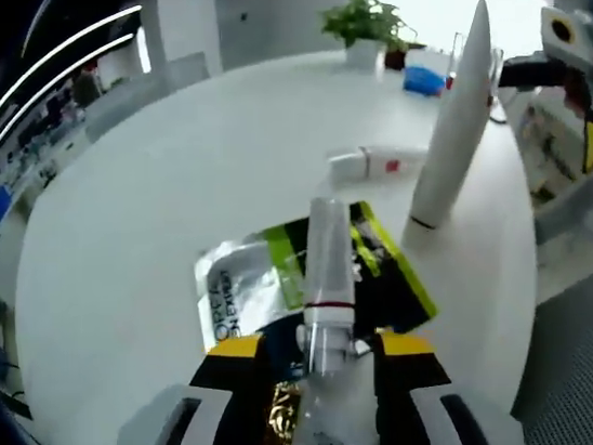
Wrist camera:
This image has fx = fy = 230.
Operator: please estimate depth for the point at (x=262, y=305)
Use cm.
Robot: The point at (x=262, y=305) sits about 14.7 centimetres away.
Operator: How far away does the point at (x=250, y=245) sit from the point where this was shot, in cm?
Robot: Close to 18.4 centimetres.
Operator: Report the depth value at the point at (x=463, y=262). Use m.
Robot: I'd estimate 0.154 metres.
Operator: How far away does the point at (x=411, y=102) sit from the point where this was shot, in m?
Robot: The point at (x=411, y=102) sits about 0.426 metres away.
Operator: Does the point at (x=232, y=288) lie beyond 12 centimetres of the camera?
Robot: Yep.
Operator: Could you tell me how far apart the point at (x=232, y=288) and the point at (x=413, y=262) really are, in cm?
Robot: Estimated: 14.0 centimetres.
